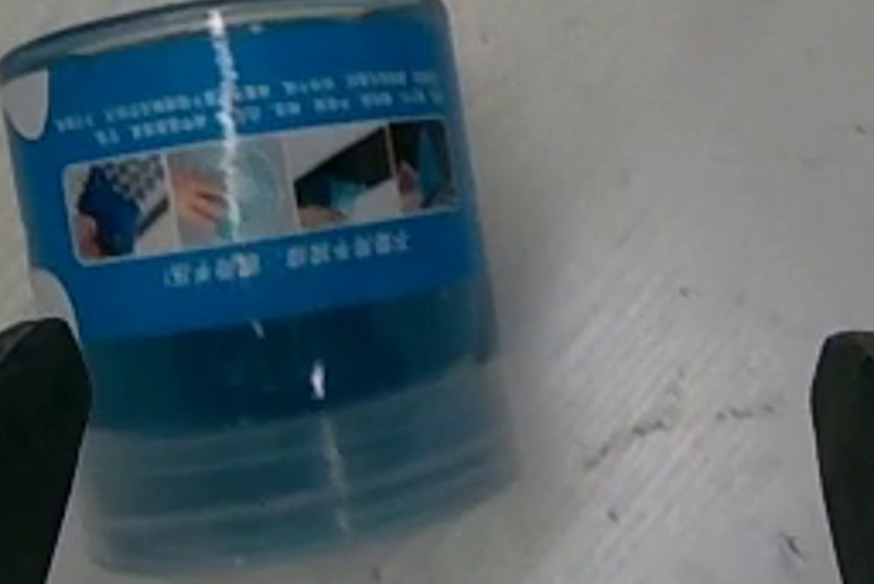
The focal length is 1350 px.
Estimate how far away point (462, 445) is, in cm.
17.9
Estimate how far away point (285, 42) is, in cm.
16.5
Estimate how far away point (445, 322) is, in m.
0.177
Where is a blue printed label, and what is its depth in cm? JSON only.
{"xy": [278, 169], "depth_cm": 16.4}
